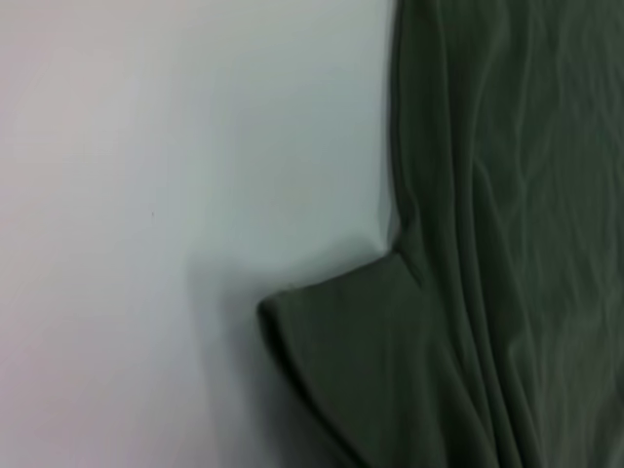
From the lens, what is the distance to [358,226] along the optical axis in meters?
0.231

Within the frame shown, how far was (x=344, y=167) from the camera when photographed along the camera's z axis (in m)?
0.233

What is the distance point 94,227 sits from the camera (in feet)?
0.516

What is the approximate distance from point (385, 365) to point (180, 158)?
0.354 ft

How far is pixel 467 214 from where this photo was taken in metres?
0.271

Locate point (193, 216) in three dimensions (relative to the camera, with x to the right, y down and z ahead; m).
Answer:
(-0.034, -0.006, 0.179)

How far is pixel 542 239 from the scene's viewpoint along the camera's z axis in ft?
1.092

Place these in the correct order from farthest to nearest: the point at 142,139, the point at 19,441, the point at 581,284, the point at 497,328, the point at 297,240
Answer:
the point at 581,284, the point at 497,328, the point at 297,240, the point at 142,139, the point at 19,441

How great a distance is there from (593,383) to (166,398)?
267mm

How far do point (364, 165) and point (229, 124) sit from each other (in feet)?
0.221

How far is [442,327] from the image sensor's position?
0.793ft

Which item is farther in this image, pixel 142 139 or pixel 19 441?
pixel 142 139

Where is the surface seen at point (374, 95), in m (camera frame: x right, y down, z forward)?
(0.030, -0.062, 0.256)

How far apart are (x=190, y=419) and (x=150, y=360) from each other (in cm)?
2.1

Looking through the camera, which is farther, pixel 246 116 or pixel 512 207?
pixel 512 207

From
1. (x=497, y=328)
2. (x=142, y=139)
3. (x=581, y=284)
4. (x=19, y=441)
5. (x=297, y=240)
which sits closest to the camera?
(x=19, y=441)

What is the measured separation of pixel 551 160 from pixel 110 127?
28.4 centimetres

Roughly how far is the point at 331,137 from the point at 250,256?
0.067m

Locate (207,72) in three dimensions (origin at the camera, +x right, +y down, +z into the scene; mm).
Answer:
(-32, -54, 194)

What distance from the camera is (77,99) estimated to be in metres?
0.161

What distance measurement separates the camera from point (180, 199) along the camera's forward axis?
0.583 feet

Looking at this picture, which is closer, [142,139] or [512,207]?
[142,139]

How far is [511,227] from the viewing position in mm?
308
